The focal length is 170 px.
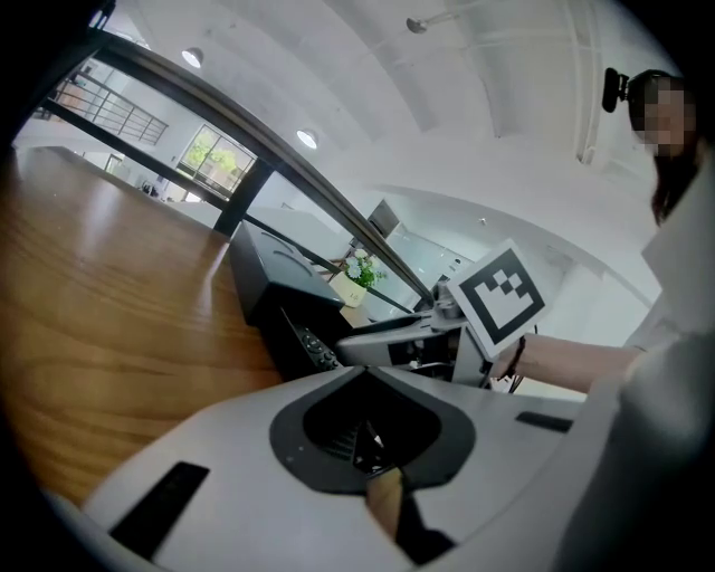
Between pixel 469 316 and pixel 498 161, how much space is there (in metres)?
2.602

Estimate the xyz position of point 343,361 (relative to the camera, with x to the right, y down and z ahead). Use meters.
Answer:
(-0.016, 0.074, 0.156)

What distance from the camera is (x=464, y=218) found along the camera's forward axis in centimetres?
300.2

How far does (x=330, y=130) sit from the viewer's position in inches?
132.62

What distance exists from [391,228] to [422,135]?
2.198 metres

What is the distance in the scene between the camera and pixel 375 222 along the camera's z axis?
12.714ft

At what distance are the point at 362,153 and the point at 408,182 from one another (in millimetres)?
2009

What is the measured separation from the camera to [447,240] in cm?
335.5

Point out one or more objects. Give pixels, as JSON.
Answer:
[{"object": "remote", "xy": [311, 346]}]

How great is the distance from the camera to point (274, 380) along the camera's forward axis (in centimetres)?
14.6

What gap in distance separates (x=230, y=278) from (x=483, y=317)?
321 millimetres

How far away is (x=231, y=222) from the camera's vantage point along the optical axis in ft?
1.285

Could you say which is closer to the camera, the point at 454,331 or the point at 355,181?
the point at 454,331

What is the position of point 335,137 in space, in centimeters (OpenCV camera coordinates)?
(-64.0, -390.5, 359.5)

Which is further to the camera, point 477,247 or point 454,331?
point 477,247

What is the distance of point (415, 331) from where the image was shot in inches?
5.20

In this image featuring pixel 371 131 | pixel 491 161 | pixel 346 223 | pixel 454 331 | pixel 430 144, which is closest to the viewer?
pixel 454 331

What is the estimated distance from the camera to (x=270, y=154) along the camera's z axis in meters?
0.349
